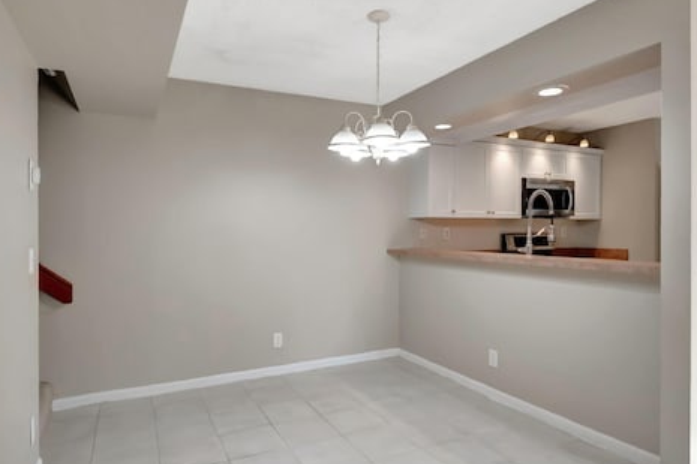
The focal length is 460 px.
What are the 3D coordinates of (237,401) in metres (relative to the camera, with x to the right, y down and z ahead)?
(-0.86, 1.31, 3.54)

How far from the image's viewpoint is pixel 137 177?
3.66 metres

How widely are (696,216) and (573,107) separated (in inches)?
57.8

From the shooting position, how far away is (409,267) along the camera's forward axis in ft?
15.3

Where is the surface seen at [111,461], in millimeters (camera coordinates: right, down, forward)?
(-1365, 1324, 2634)

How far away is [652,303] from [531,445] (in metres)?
1.11

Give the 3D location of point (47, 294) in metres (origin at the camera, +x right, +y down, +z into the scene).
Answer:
(-2.15, 0.44, 3.24)

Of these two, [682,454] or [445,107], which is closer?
[682,454]

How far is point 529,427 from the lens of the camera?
3.11 metres

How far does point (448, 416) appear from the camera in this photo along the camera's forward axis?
328 centimetres

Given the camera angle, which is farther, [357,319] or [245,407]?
[357,319]

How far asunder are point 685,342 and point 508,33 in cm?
202

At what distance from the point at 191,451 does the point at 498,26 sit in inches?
126

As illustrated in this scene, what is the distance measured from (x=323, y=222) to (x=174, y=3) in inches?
109

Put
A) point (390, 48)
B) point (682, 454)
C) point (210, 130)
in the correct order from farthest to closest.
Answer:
point (210, 130)
point (390, 48)
point (682, 454)

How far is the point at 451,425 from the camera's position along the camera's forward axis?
10.3 feet

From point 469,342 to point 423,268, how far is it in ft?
2.84

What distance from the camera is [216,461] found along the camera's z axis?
8.66ft

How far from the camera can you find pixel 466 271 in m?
3.92

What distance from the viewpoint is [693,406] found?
2.21m

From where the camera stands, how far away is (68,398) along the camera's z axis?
342cm

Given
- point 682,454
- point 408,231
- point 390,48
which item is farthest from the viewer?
point 408,231

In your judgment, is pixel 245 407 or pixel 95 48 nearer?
pixel 95 48
